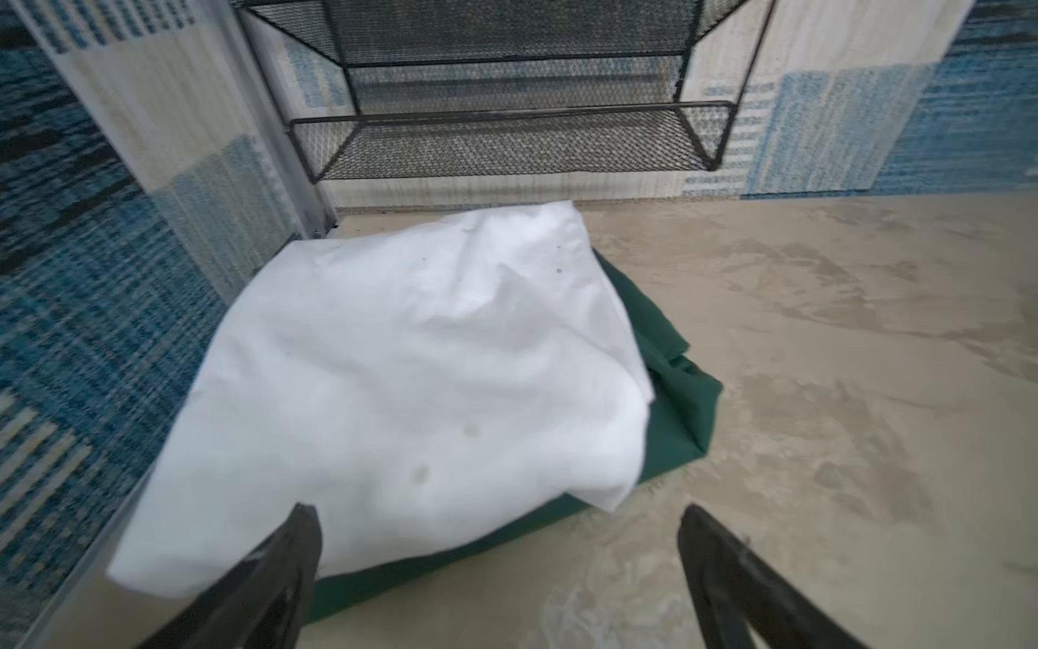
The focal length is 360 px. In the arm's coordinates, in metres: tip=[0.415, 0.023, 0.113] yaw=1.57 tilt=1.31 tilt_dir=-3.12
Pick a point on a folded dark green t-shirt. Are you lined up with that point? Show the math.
Folded dark green t-shirt: pixel (674, 405)
Going straight down, the gripper lands at: (515, 616)
Offset right in the image ≈ 0.093 m
Offset up in the image ≈ 0.080 m
Image right, in the arm's axes = (cos(yaw), sin(yaw)) = (cos(1.57), sin(1.57)) = (0.001, 1.000)
Image up, in the arm's axes = (-sin(yaw), cos(yaw)) = (-1.000, 0.001)
Move = offset right · image right + offset up · image up = 0.093 · (0.001, 1.000) + 0.080 · (-1.000, 0.001) = (-0.080, 0.093) m
Target = tip + move = (0.415, 0.023) + (-0.080, 0.093) = (0.335, 0.116) m
Length of the move = √((-0.080)² + 0.093²) = 0.123 m
Lined up (within 0.02 m)? 0.123 ≥ 0.02, so no
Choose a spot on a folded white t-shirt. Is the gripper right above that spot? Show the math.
Folded white t-shirt: pixel (421, 382)
Going straight down, the gripper lands at: (515, 616)
Offset right in the image ≈ -0.039 m
Offset up in the image ≈ 0.075 m
Image right, in the arm's axes = (cos(yaw), sin(yaw)) = (cos(1.57), sin(1.57)) = (0.001, 1.000)
Image up, in the arm's axes = (-sin(yaw), cos(yaw)) = (-1.000, 0.001)
Move = offset right · image right + offset up · image up = -0.039 · (0.001, 1.000) + 0.075 · (-1.000, 0.001) = (-0.075, -0.039) m
Target = tip + move = (0.415, 0.023) + (-0.075, -0.039) = (0.340, -0.016) m
Length of the move = √((-0.075)² + (-0.039)²) = 0.085 m
Lined up (within 0.02 m)? 0.085 ≥ 0.02, so no
